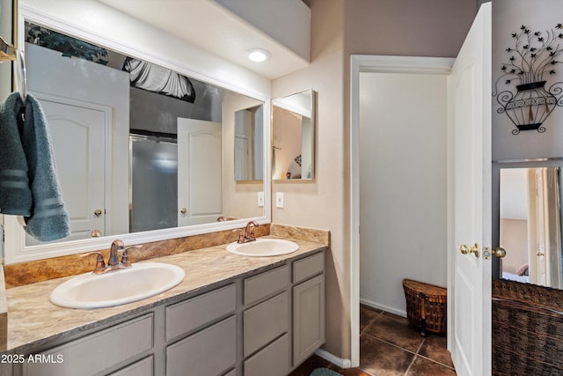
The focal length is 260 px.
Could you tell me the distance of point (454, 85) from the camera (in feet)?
5.69

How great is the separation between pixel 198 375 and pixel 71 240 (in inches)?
33.0

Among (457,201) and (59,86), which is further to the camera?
(457,201)

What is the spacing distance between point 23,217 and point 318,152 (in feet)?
5.25

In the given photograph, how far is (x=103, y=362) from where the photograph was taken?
84cm

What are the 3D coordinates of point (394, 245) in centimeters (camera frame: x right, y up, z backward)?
(110, -56, -252)

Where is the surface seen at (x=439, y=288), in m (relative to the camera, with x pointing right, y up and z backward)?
(1.36, -0.87, -2.24)

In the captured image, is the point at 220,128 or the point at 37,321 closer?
the point at 37,321

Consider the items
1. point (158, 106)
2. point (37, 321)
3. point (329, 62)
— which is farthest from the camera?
point (329, 62)

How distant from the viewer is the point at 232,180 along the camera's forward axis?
78.7 inches

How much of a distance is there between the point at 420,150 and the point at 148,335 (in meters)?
2.45

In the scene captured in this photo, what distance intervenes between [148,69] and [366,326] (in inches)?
101

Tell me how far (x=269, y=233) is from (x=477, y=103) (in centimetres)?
163

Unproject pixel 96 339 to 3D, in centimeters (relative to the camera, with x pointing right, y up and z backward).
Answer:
(-59, -48, -82)

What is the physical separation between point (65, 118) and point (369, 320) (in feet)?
8.73

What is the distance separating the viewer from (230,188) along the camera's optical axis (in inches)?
78.0

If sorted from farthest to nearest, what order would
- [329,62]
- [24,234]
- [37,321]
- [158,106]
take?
[329,62] → [158,106] → [24,234] → [37,321]

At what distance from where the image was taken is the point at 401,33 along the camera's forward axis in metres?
1.79

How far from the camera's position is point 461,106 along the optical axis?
61.9 inches

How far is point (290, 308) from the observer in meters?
1.58

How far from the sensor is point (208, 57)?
1.79 metres

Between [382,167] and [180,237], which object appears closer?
[180,237]

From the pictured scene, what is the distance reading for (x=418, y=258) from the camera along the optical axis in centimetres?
240
